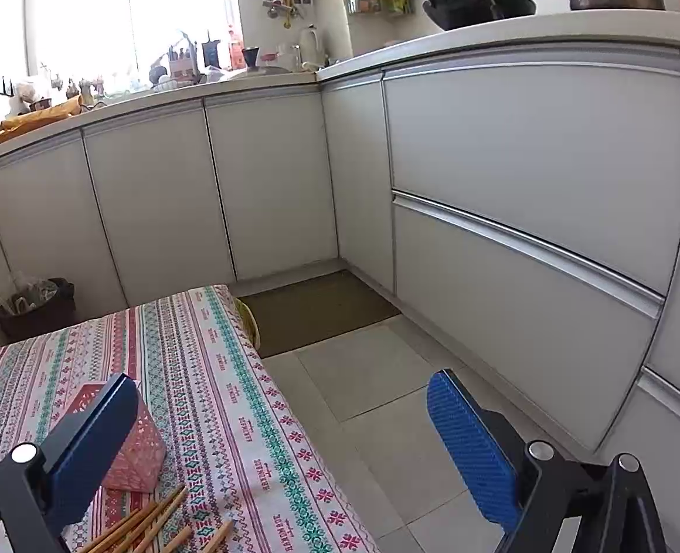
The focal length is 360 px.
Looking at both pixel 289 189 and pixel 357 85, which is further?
pixel 289 189

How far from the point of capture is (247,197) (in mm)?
1177

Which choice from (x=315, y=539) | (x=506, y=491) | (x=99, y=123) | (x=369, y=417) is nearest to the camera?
(x=506, y=491)

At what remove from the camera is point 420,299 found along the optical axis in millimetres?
990

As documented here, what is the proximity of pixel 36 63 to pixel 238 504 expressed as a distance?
2.021 meters

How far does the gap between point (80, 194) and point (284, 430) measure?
1.019 m

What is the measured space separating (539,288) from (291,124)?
3.077 feet

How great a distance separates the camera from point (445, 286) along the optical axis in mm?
868

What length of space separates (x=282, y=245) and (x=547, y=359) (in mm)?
971

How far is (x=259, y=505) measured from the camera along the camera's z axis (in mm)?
286

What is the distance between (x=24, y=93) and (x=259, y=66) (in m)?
1.113

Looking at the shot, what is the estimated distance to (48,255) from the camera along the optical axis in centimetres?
91.4

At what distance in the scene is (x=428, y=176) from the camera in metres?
0.807

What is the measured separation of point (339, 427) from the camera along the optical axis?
76.3 cm

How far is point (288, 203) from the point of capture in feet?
4.106

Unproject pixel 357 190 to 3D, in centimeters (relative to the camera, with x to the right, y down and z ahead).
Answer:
(6.0, -27.6, 115.0)

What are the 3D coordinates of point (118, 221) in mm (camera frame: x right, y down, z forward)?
(-708, -180, 1000)

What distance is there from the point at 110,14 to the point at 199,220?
1299 mm

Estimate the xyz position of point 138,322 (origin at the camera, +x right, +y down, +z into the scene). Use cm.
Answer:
(-37.3, 8.8, 59.4)

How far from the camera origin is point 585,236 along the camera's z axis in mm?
479

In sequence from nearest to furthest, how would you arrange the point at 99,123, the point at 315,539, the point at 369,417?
the point at 315,539 → the point at 369,417 → the point at 99,123

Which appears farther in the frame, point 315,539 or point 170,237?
point 170,237

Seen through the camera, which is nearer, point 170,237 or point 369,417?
point 369,417
